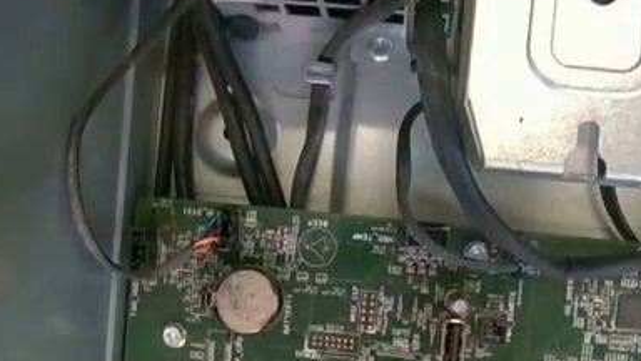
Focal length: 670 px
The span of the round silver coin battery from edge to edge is 2 centimeters.
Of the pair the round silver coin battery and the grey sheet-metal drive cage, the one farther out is the round silver coin battery.
